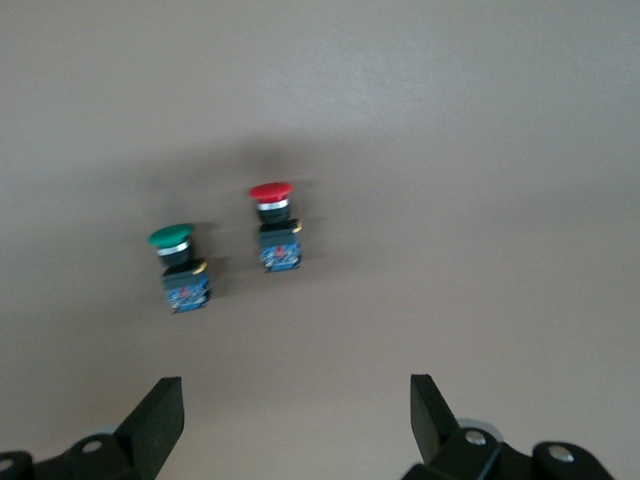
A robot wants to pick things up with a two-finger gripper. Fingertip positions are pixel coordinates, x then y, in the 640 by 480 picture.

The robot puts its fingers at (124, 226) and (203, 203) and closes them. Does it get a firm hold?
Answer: No

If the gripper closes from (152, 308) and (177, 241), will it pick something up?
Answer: No

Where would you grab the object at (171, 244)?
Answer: [[157, 270], [214, 260]]

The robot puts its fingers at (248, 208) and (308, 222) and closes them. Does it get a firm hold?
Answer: Yes

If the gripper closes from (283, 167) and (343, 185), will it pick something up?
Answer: No

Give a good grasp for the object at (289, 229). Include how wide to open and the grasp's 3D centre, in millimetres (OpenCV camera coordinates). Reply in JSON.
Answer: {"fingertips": [[249, 229], [310, 219]], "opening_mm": 59, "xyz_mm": [-41, -16, 371]}

